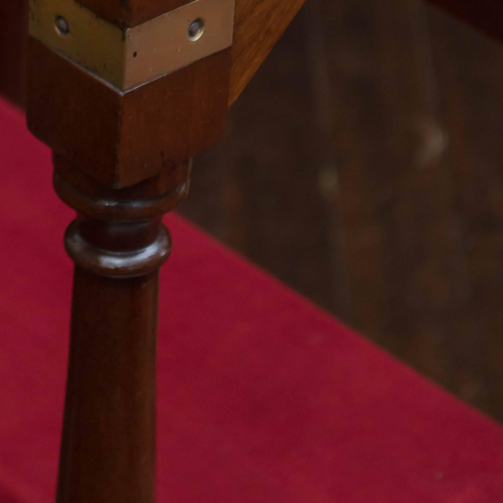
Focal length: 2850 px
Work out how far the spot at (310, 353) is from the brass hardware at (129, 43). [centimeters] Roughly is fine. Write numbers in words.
forty-one centimetres
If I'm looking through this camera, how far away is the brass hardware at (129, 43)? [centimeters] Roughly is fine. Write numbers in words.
eighty centimetres
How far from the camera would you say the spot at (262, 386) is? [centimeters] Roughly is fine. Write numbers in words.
one hundred fifteen centimetres
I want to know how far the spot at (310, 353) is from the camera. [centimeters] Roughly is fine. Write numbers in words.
one hundred seventeen centimetres
